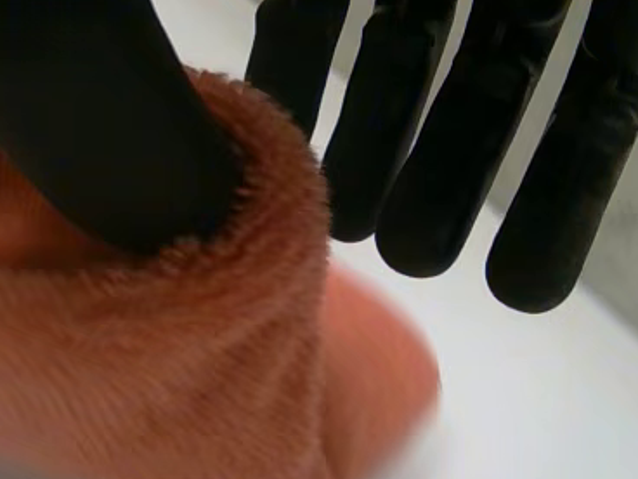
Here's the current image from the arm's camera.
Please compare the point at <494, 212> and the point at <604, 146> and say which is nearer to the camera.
Should be the point at <604, 146>.

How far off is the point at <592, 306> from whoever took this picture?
587 mm from the camera.

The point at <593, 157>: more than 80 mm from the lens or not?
yes

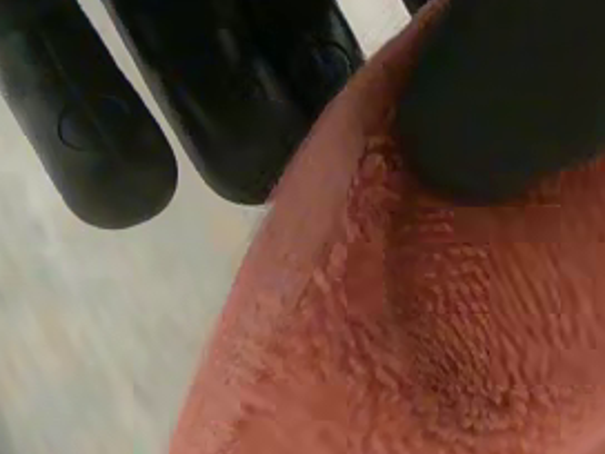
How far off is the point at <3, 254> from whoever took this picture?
661 mm from the camera.

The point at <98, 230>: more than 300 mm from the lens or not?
yes

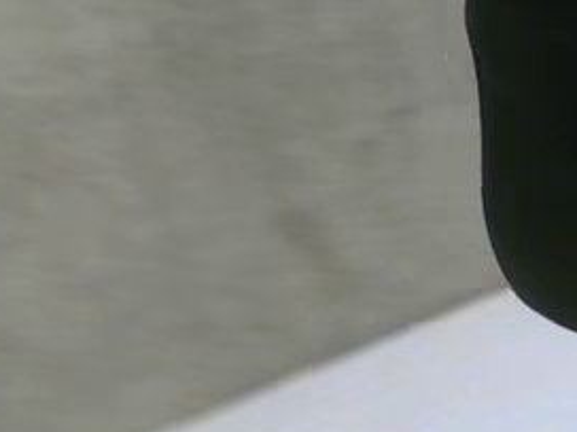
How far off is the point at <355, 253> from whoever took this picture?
675 mm from the camera.

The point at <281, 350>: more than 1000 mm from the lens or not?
no

